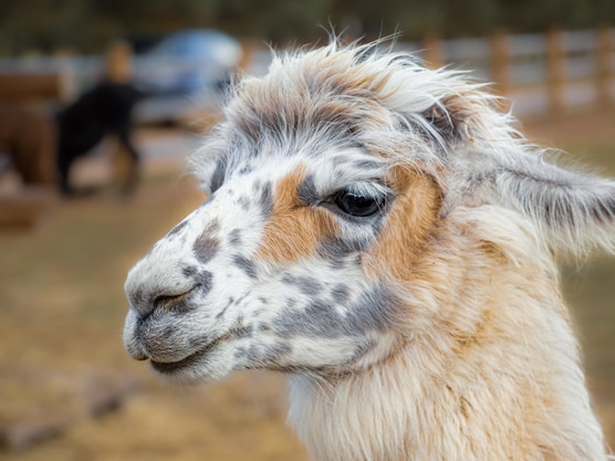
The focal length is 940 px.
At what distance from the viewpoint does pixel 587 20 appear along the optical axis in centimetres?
2400

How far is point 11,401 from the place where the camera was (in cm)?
554

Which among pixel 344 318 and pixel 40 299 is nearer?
pixel 344 318

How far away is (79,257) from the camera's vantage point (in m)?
9.89

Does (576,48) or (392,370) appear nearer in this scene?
(392,370)

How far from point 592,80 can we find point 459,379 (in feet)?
77.2

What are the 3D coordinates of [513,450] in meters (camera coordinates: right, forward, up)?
(0.50, 2.29, -0.54)

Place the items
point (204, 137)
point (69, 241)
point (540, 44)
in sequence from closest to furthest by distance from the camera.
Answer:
point (204, 137) → point (69, 241) → point (540, 44)

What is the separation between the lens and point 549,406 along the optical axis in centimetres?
236

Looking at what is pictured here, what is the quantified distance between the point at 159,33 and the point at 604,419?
15.6m

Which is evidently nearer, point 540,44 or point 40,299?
point 40,299

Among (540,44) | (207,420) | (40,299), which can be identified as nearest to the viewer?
(207,420)

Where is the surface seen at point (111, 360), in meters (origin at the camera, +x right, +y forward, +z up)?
(-1.36, 6.53, -0.90)

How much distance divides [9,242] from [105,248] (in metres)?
1.23

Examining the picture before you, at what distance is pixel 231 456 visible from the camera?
497 cm

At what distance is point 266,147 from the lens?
2544mm

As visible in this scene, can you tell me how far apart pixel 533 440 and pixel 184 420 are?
343 centimetres

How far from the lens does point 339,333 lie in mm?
2364

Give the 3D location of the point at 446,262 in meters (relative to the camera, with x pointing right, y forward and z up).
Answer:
(0.36, 2.40, -0.08)

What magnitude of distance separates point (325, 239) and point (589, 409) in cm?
81

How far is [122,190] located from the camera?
535 inches

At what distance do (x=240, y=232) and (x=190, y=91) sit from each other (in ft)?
52.6

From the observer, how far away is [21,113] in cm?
785
